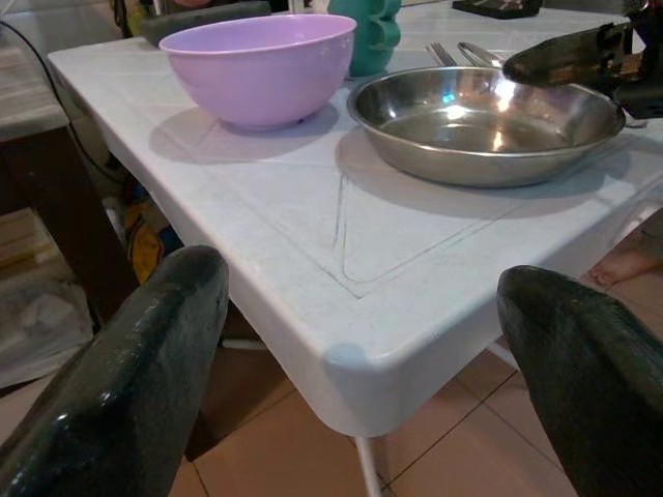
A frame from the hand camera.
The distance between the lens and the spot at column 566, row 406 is 2.9 in.
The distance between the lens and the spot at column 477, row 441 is 32.8 in.
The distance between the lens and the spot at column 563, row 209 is 8.8 in.
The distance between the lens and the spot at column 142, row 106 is 15.9 in.
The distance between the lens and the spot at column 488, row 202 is 9.2 in.
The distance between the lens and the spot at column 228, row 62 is 10.5 in.
